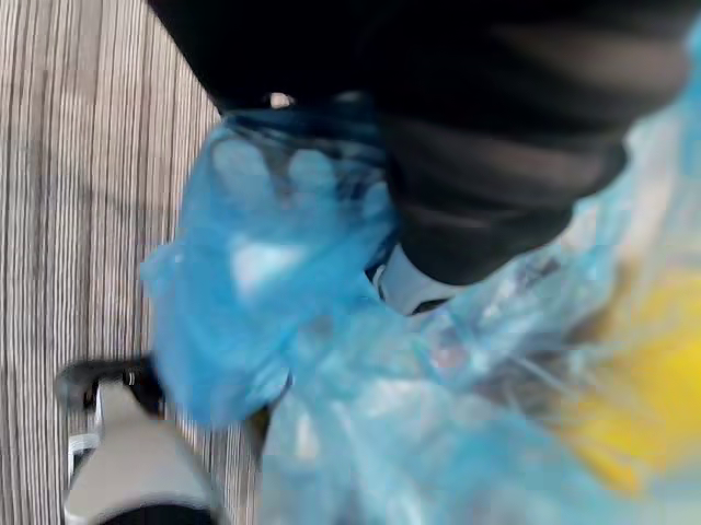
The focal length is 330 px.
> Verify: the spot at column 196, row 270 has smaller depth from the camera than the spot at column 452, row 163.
nope
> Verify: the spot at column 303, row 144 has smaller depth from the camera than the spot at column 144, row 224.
yep
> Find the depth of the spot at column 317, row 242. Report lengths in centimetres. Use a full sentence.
From the viewpoint of this photo, the spot at column 317, row 242 is 9.5cm away.
